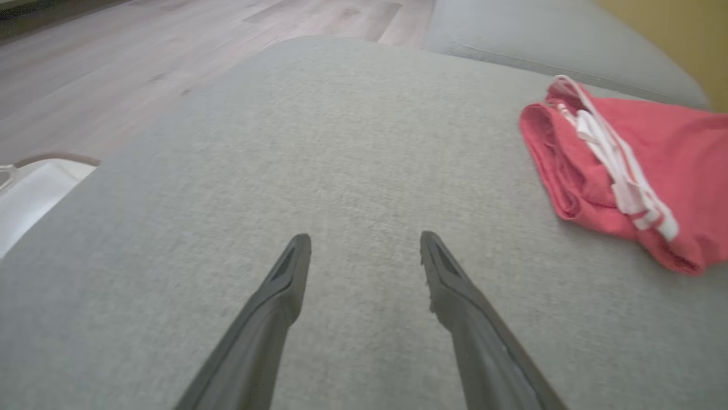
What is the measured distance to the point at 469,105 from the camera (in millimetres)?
247

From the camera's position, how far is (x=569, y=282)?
14.5cm

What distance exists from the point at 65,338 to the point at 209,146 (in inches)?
5.42

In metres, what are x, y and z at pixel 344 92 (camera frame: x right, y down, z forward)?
(-0.018, -0.114, 0.254)

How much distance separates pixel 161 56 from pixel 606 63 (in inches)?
56.75

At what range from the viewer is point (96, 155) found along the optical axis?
699 millimetres

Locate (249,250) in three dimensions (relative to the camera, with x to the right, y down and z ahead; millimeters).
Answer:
(-61, 18, 149)

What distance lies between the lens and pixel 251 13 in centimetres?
151.1

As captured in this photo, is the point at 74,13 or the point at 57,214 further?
the point at 74,13

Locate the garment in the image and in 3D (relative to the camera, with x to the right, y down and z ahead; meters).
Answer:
(625, 170), at (0.164, -0.029, 0.168)

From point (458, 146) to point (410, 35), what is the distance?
5.403ft

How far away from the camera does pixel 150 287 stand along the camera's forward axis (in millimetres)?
136

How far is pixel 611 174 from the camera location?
0.169m

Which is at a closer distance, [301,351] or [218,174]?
[301,351]

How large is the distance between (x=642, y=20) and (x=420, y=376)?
1.221 metres

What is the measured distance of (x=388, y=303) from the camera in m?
0.136

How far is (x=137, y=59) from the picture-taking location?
1.056 m

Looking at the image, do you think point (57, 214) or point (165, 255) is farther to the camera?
point (57, 214)
